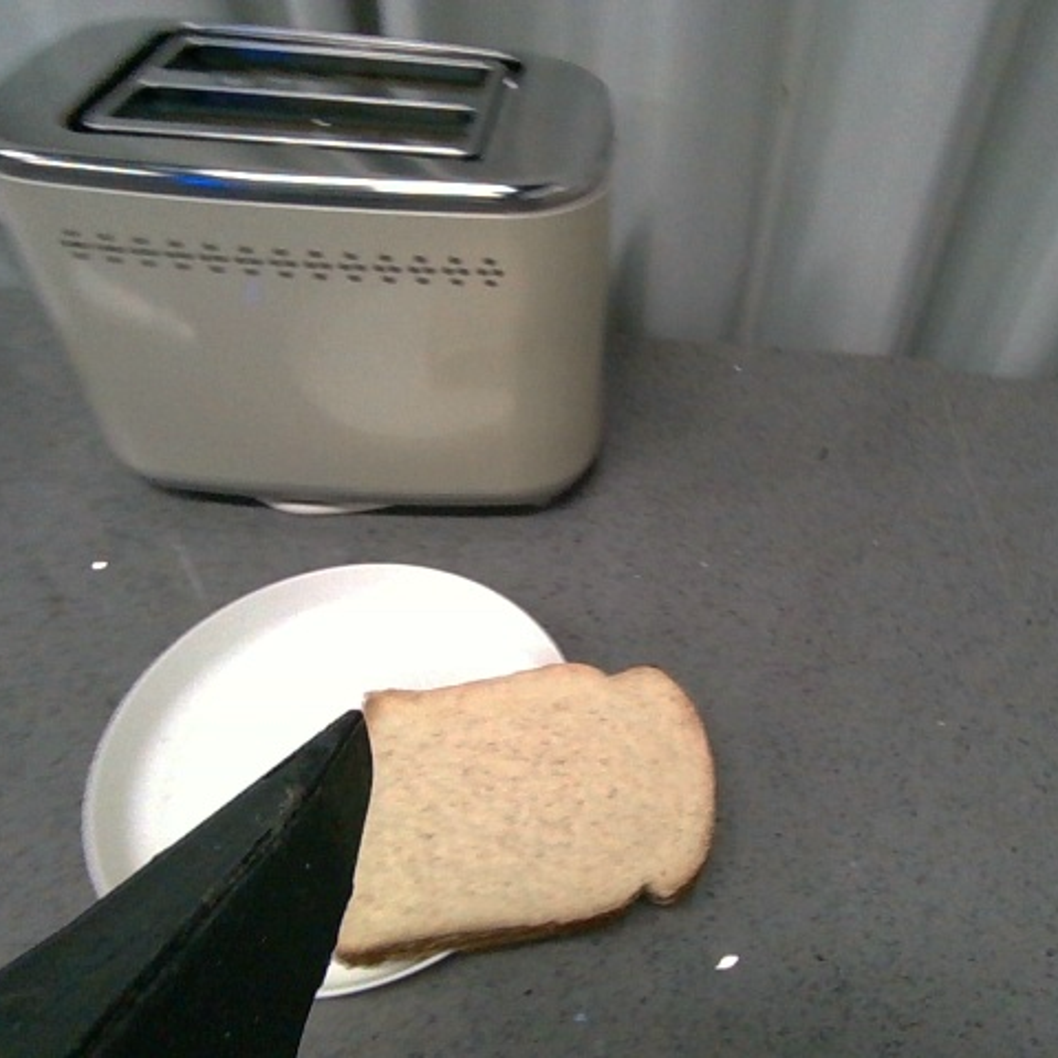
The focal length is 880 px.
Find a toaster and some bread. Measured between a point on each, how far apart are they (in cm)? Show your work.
Toaster: pixel (314, 254), depth ≈ 34.4 cm
Bread: pixel (543, 799), depth ≈ 32.2 cm
Offset across the image ≈ 22.8 cm
Depth offset = 34.4 − 32.2 = 2.2 cm
Distance = √(offset across the image² + depth offset²) = √(22.8² + 2.2²) = 22.9 cm
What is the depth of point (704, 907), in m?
0.328
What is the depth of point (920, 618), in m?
0.436
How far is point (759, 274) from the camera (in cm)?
60.7
